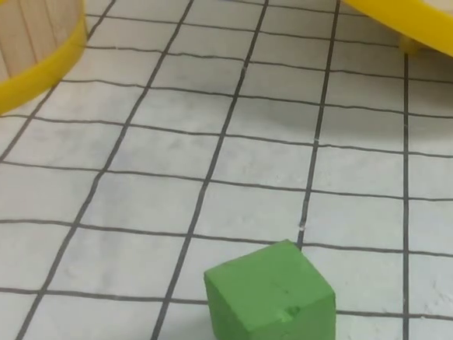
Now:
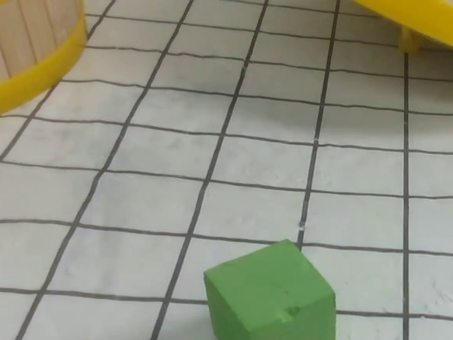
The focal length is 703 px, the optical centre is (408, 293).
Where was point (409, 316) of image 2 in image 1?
[409, 316]
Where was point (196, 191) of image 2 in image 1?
[196, 191]
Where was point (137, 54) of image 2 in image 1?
[137, 54]
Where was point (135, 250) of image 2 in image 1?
[135, 250]
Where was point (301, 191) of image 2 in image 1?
[301, 191]
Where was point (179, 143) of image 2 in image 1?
[180, 143]
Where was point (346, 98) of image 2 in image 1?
[346, 99]
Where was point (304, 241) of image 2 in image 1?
[304, 241]
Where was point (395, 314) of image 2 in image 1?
[395, 314]
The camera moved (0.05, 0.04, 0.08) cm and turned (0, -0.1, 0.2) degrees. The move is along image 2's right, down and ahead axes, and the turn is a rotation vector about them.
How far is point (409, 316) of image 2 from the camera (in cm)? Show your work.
In image 1: (409, 316)
Lens distortion: small
With the camera's turn undone = (409, 316) rotated by (0, 0.1, -0.2) degrees = (410, 316)
Disparity in x = 410 - 409 = 1 px, too small to triangulate
Depth by eye ≈ 28.8 cm
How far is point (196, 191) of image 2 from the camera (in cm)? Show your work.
In image 1: (196, 191)
Lens distortion: small
With the camera's turn undone = (196, 191) rotated by (0, 0.1, -0.2) degrees = (197, 192)
Disparity in x = 197 - 196 = 1 px, too small to triangulate
Depth by eye ≈ 33.3 cm
